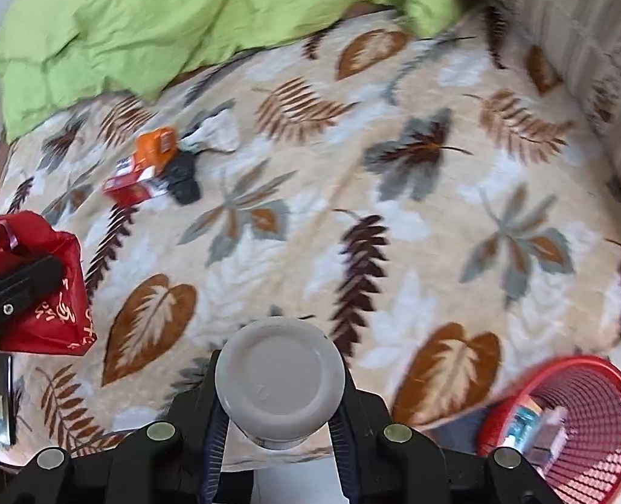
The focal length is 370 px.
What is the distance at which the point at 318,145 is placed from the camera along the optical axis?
51.2 centimetres

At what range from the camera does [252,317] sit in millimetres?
422

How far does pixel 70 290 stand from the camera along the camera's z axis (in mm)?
153

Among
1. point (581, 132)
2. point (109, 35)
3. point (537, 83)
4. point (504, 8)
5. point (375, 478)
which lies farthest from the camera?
point (504, 8)

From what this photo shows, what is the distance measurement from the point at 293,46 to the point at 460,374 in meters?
0.62

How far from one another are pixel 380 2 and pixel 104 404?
86.1 cm

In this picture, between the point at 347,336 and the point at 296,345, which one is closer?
the point at 296,345

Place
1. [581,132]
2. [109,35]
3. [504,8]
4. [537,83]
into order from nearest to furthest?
[581,132], [537,83], [109,35], [504,8]

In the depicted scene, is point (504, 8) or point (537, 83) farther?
point (504, 8)

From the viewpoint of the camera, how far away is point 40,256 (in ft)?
0.47

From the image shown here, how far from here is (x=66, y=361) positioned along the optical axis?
1.427ft

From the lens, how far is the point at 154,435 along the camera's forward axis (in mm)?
73

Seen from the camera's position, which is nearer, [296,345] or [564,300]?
[296,345]

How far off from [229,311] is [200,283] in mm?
58

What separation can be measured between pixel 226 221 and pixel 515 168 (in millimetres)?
403

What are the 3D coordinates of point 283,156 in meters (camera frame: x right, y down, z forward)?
(-0.037, -0.136, 0.518)

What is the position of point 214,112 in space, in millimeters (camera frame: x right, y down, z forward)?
(-158, -237, 581)

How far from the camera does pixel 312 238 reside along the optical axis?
45.3cm

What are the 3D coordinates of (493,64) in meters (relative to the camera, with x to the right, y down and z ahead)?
(0.319, -0.317, 0.519)

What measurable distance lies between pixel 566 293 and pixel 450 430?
0.847 feet

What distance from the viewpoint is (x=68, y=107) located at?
2.227ft

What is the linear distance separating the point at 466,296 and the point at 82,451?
1.763 feet

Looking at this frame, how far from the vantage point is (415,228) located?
0.43 meters
